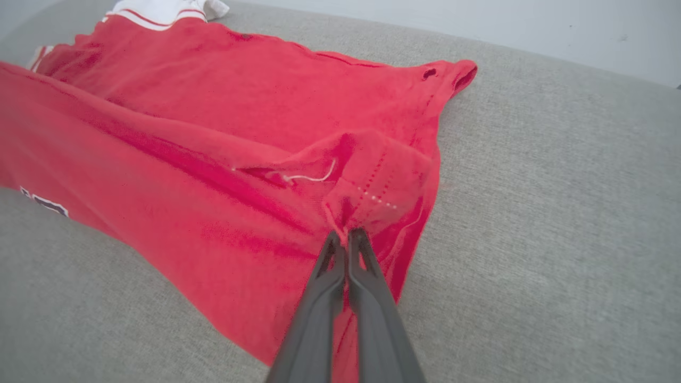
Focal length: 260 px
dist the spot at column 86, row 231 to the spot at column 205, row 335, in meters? 0.13 metres.
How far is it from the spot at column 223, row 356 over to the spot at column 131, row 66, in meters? 0.27 metres.
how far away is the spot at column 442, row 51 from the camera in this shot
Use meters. 0.25 metres.
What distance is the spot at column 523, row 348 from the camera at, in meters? 0.14 metres.
